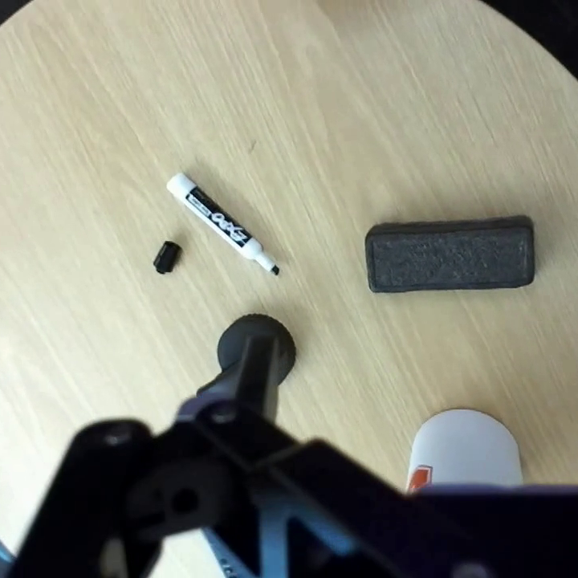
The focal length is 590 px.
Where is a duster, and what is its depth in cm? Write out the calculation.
Location: (450, 255)
Edges: (366, 259), (533, 251)
Apparent span = √((533 − 366)² + (259 − 251)²) = 167 px
Physical span ≈ 12.3 cm
Distance = focal length × physical span / apparent span = 590 × 12.3 / 167 = 43.5 cm
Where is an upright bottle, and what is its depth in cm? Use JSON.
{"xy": [468, 449], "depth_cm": 45.0}
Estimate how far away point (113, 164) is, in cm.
51.4
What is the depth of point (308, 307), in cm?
51.2
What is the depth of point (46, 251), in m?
0.553
